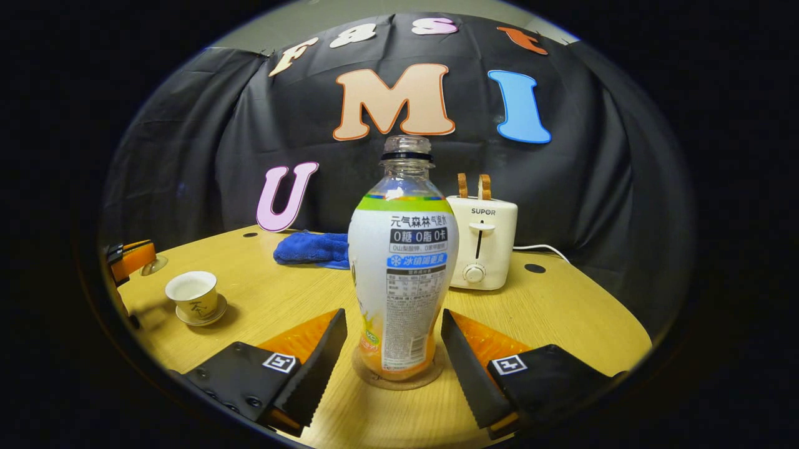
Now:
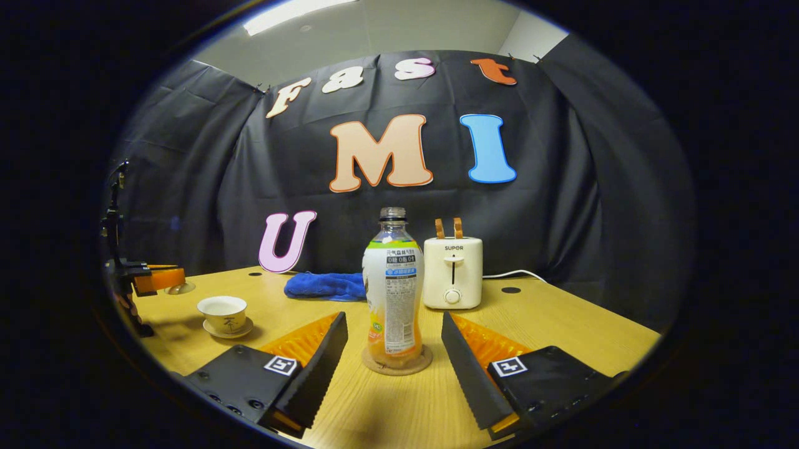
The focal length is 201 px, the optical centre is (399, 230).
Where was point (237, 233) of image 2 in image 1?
[235, 193]
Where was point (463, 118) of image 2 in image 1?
[491, 73]
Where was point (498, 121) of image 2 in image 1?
[531, 81]
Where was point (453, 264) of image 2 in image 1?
[480, 233]
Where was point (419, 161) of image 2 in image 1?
[440, 109]
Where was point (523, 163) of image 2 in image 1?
[559, 127]
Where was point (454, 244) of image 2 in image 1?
[484, 207]
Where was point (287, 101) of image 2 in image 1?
[291, 59]
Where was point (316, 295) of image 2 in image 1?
[309, 261]
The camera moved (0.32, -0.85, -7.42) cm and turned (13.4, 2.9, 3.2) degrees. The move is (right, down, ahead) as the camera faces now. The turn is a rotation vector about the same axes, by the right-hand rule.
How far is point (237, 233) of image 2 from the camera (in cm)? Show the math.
Same point in image 1: (235, 193)
Lens distortion: too large to triangulate
Depth by eye ≈ 60.6 cm
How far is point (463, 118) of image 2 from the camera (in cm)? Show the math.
Same point in image 1: (491, 73)
Lens distortion: too large to triangulate
Depth by eye ≈ 48.8 cm
